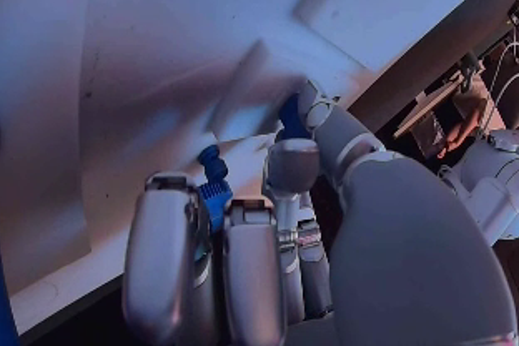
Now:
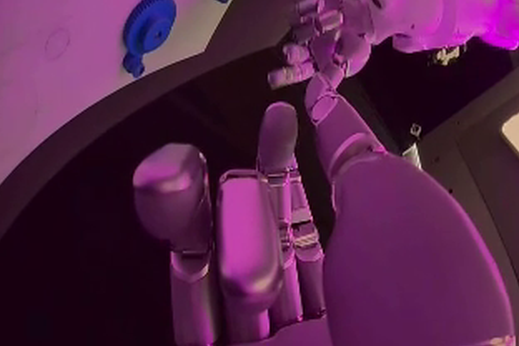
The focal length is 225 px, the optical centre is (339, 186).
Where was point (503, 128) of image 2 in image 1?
out of view
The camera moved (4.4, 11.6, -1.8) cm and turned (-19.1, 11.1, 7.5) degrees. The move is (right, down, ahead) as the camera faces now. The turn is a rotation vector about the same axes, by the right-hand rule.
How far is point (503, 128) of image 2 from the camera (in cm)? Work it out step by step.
Match in image 1: out of view, so can't triangulate
Depth by eye ~ 188.0 cm
